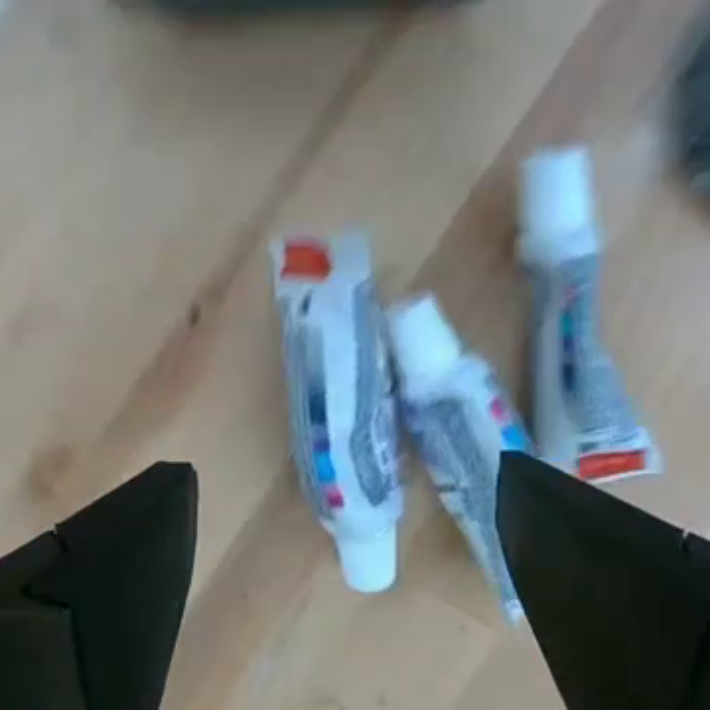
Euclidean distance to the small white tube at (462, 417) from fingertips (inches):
3
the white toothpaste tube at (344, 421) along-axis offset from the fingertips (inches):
2
